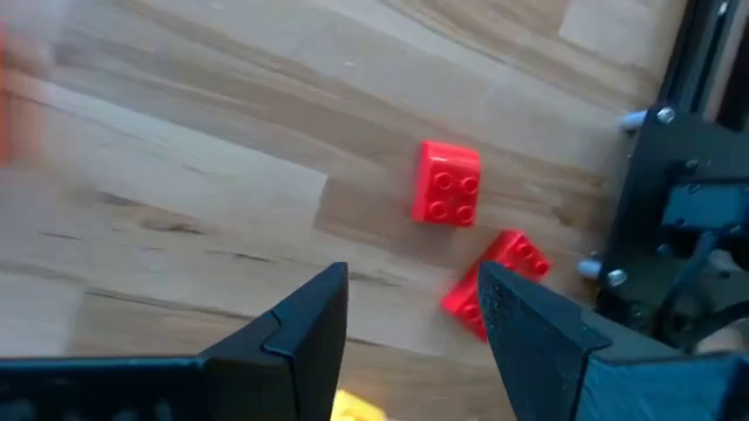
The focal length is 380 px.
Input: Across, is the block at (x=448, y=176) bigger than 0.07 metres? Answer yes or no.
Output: no
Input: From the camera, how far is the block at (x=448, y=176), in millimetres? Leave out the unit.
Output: 210
